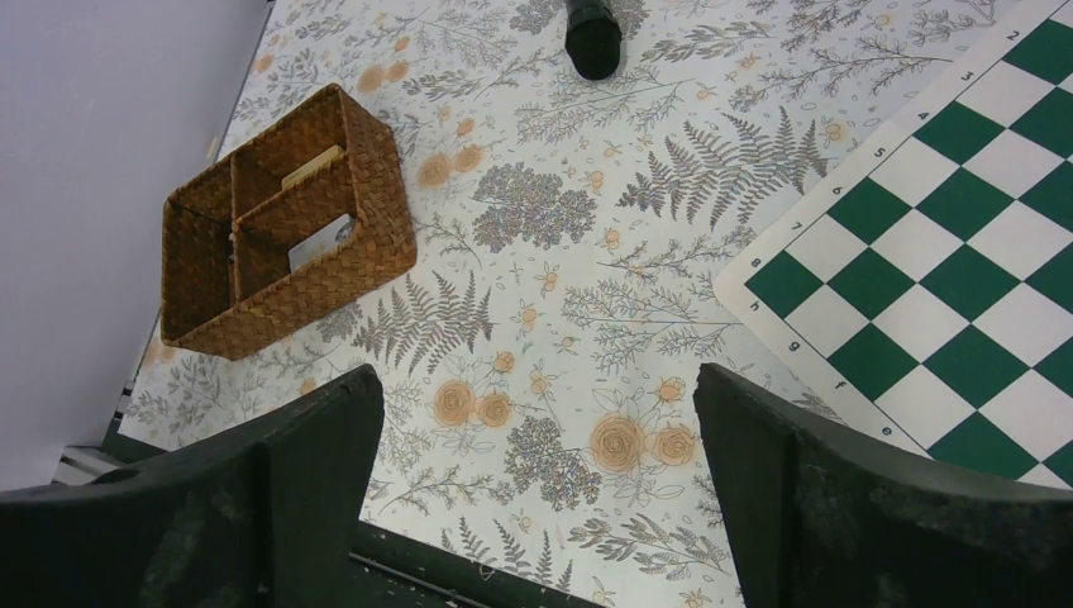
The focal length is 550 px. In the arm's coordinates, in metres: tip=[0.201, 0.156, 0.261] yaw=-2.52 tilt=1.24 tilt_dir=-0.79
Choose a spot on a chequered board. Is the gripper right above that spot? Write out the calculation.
Chequered board: at (962, 253)
Spot straight below the gripper: (703, 447)
Offset right in the picture ≈ 0.170 m
Offset up in the picture ≈ 0.110 m
Picture right, in the arm's axes = (cos(yaw), sin(yaw)) = (cos(-2.52), sin(-2.52)) = (-0.813, -0.582)
Picture up, in the arm's axes = (-sin(yaw), cos(yaw)) = (0.582, -0.813)
Move = offset right * picture right + offset up * picture up = 0.170 * (-0.813, -0.582) + 0.110 * (0.582, -0.813) = (-0.074, -0.188) m
Goal = tip + move = (0.201, 0.156) + (-0.074, -0.188) = (0.127, -0.032) m
Length of the move = sqrt((-0.074)^2 + (-0.188)^2) = 0.202 m
Lined up (within 0.02 m)? 0.202 >= 0.02, so no
